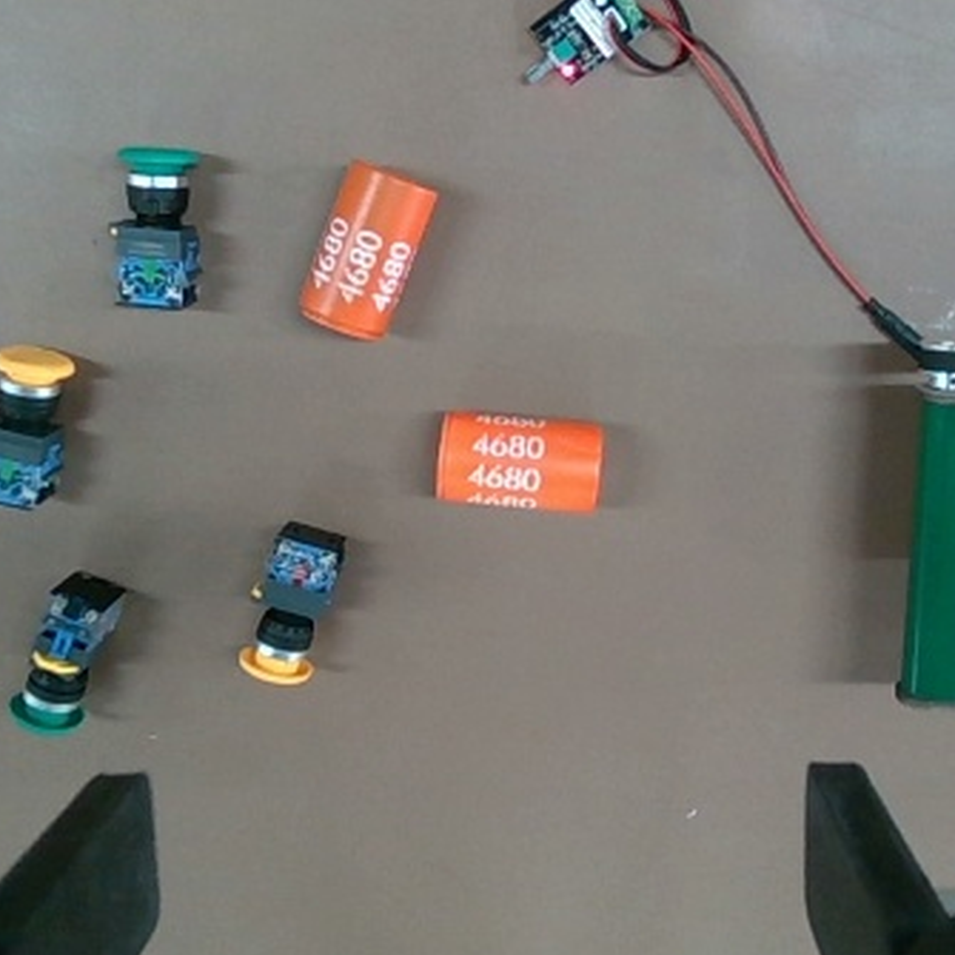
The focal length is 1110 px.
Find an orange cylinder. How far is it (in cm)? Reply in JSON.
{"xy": [366, 249], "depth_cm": 52.9}
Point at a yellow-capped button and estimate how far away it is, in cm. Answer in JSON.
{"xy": [29, 363], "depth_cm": 55.2}
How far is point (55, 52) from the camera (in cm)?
55.2
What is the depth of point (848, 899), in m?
0.13
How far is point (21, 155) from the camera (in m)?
0.56
